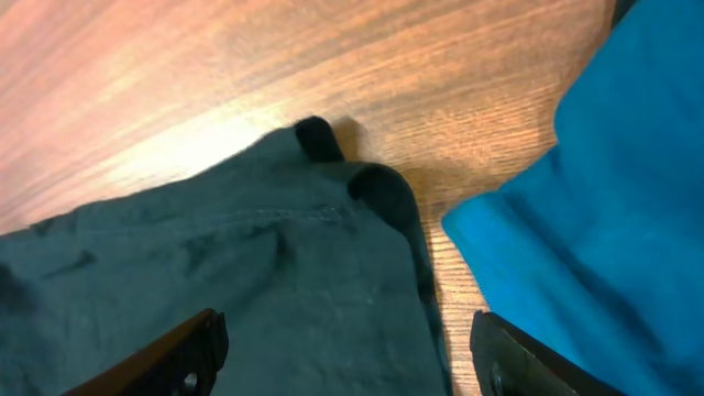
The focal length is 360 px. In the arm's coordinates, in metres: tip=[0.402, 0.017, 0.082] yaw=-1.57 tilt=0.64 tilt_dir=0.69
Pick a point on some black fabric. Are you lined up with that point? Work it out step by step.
Black fabric: pixel (277, 241)
Where the gripper would land if lowered vertically: (429, 275)
Offset right in the picture ≈ -0.096 m
Offset up in the picture ≈ 0.013 m
Picture right, in the arm's axes = (cos(yaw), sin(yaw)) = (cos(-1.57), sin(-1.57)) = (0.001, -1.000)
Picture up, in the arm's axes = (-sin(yaw), cos(yaw)) = (1.000, 0.001)
Move = offset right · picture right + offset up · picture up = -0.096 · (0.001, -1.000) + 0.013 · (1.000, 0.001) = (0.013, 0.096) m
New position = tip + move = (0.402, 0.017) + (0.013, 0.096) = (0.415, 0.113) m
Length of the move = √(0.013² + 0.096²) = 0.097 m
Lined up (within 0.02 m)? 0.097 ≥ 0.02, so no
